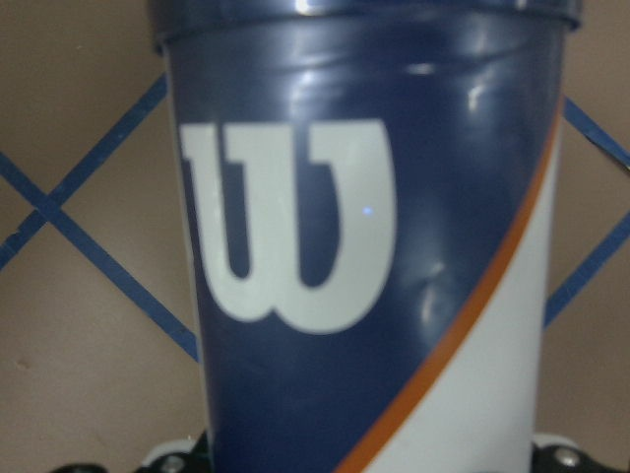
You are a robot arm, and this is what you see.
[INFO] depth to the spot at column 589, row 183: 25.7 cm.
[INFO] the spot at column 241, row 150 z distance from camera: 10.3 cm.
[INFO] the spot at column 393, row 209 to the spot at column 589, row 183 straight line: 21.2 cm.
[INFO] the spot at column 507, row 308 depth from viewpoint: 13.5 cm.
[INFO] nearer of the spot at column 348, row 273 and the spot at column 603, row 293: The spot at column 348, row 273.
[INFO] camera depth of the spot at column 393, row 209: 9.7 cm.
